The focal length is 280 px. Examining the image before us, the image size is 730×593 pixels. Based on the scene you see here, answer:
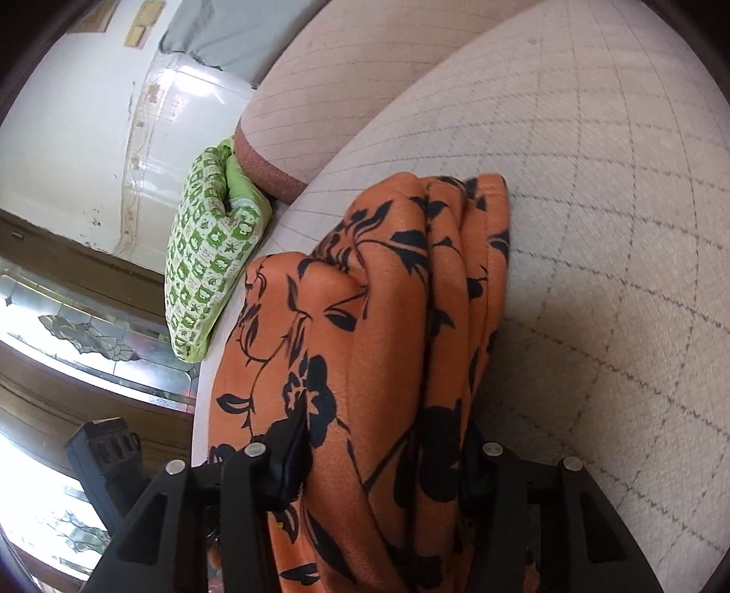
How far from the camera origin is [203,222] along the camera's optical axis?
1.510 ft

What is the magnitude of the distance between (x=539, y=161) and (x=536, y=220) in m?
0.042

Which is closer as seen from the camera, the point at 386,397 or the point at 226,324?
the point at 386,397

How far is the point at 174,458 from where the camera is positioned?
33.20 inches

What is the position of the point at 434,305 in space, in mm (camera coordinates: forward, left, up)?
(94, -22, 5)

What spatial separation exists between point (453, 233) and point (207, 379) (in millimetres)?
700

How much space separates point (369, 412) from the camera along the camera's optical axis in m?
0.076

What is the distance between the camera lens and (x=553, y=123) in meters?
0.111

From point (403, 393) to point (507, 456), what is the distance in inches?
1.51

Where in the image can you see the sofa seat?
(615, 227)

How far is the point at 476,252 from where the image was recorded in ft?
0.373

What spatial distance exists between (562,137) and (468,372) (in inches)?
5.67

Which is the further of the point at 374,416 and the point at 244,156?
the point at 244,156

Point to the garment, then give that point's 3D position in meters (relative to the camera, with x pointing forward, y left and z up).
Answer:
[388,319], at (0.085, -0.006, 0.001)

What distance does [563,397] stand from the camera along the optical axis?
0.085 meters

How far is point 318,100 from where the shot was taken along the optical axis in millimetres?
354

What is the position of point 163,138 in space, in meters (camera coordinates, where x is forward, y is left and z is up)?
(0.649, 0.747, 0.660)

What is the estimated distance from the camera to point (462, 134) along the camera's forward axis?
6.87 inches

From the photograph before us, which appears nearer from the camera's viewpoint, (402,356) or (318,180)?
(402,356)
